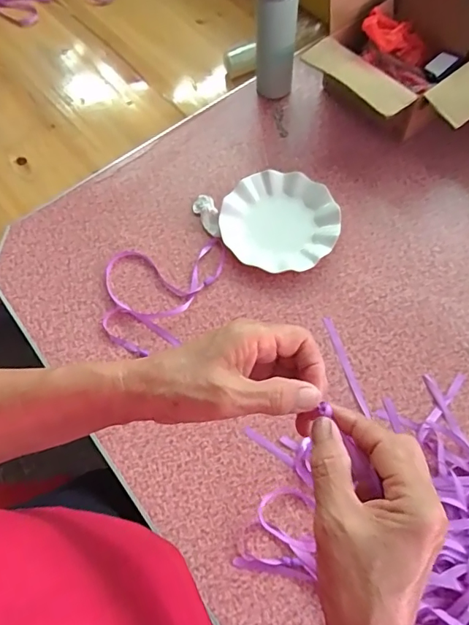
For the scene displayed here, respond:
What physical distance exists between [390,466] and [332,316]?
1.378 ft

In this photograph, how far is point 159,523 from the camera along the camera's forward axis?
1.883 ft

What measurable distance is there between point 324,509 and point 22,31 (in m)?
1.17

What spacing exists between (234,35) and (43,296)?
2.179 feet

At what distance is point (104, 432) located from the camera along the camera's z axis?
619 mm

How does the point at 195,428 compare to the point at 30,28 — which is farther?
the point at 30,28

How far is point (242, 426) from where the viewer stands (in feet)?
2.03

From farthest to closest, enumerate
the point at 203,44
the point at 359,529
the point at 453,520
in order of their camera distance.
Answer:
the point at 203,44 → the point at 453,520 → the point at 359,529

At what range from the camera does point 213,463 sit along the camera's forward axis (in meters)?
0.60

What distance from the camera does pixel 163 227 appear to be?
75.3 cm

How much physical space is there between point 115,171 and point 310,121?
0.36 meters

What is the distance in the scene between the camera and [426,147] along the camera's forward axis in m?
0.78

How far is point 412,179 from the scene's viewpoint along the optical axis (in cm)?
75.7

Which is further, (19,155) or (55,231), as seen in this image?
(19,155)

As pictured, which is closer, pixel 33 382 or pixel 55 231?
pixel 33 382

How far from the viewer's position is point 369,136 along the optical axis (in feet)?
2.65

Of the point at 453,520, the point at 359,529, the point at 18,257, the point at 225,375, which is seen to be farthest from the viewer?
the point at 18,257

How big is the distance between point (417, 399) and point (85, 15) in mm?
1054

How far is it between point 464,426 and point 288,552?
27.6cm

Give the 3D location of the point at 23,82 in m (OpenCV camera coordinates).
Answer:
(-0.440, -0.479, 0.954)

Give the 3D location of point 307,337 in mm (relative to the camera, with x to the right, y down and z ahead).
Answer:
(49, 17, 313)

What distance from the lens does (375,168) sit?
775 mm

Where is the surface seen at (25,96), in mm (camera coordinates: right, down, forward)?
(-428, -443, 938)
